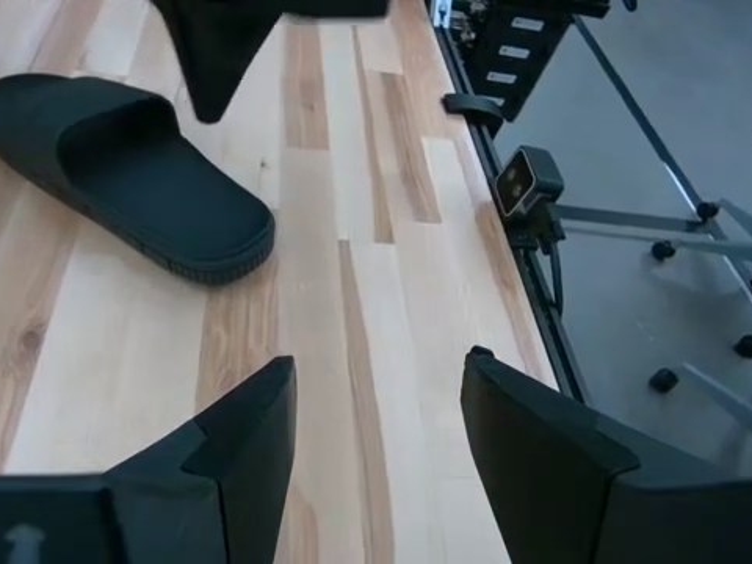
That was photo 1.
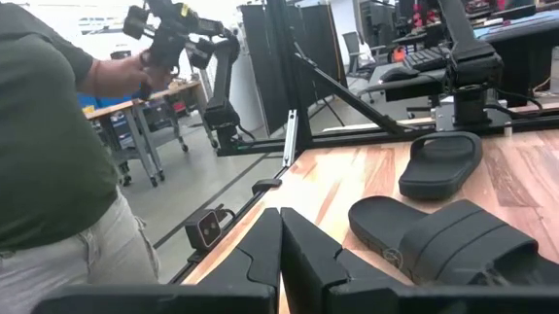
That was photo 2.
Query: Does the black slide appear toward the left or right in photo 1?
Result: left
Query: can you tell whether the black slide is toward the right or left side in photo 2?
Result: right
